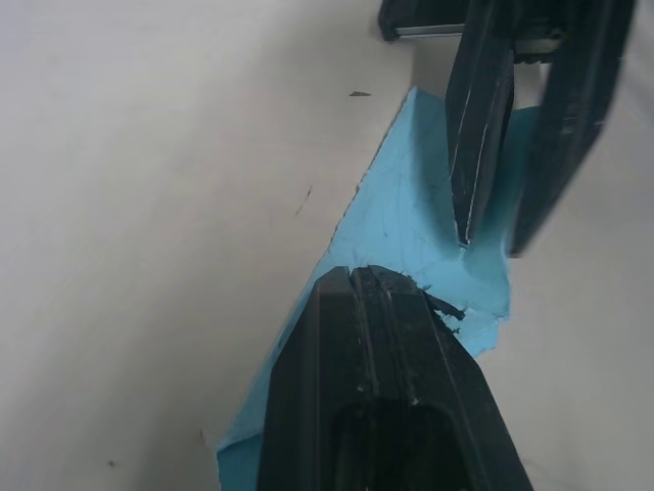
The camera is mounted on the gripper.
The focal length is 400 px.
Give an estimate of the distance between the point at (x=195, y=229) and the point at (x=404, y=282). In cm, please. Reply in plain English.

Straight-line distance, the point at (x=195, y=229) to the point at (x=404, y=282): 5.5 centimetres.

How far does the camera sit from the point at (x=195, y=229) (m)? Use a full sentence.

Looking through the camera, the point at (x=195, y=229) is about 0.103 metres away.

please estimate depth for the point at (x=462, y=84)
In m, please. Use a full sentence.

The point at (x=462, y=84) sits 0.100 metres from the camera.

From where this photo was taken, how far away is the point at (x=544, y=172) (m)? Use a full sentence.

The point at (x=544, y=172) lies at roughly 0.089 metres from the camera.

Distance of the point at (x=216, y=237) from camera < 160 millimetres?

Yep.

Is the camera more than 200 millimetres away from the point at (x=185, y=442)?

Nope.

